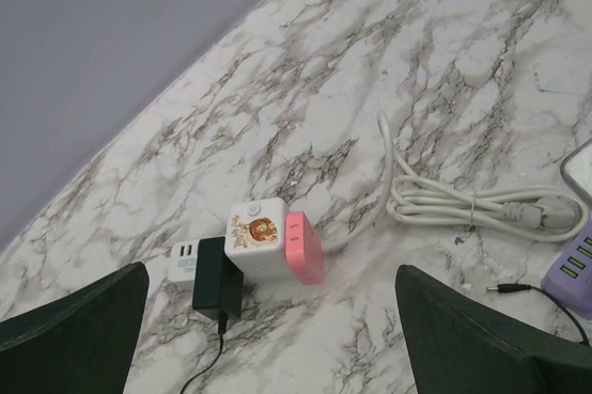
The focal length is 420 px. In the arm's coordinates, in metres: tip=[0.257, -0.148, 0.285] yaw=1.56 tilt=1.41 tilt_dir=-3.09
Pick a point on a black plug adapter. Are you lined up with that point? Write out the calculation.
Black plug adapter: at (218, 280)
Where the gripper would land, going straight down: (385, 386)
Gap right in the picture ≈ -0.132 m
Gap up in the picture ≈ 0.090 m
Picture right, in the arm's axes = (cos(yaw), sin(yaw)) = (cos(1.56), sin(1.56)) = (0.011, 1.000)
Picture up, in the arm's axes = (-sin(yaw), cos(yaw)) = (-1.000, 0.011)
Move = gap right × picture right + gap up × picture up = -0.132 × (0.011, 1.000) + 0.090 × (-1.000, 0.011) = (-0.091, -0.131) m
New position = tip + move = (0.257, -0.148) + (-0.091, -0.131) = (0.166, -0.279) m
Distance to move = √((-0.091)² + (-0.131)²) = 0.160 m
Lined up (within 0.02 m)? 0.160 ≥ 0.02, so no
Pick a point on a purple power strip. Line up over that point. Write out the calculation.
Purple power strip: at (577, 279)
Where the gripper would land, going straight down: (385, 386)
Gap right in the picture ≈ 0.164 m
Gap up in the picture ≈ 0.066 m
Picture right, in the arm's axes = (cos(yaw), sin(yaw)) = (cos(1.56), sin(1.56)) = (0.011, 1.000)
Picture up, in the arm's axes = (-sin(yaw), cos(yaw)) = (-1.000, 0.011)
Move = gap right × picture right + gap up × picture up = 0.164 × (0.011, 1.000) + 0.066 × (-1.000, 0.011) = (-0.064, 0.165) m
New position = tip + move = (0.257, -0.148) + (-0.064, 0.165) = (0.193, 0.017) m
Distance to move = √((-0.064)² + 0.165²) = 0.177 m
Lined up before the move (within 0.02 m)? 0.177 ≥ 0.02, so no
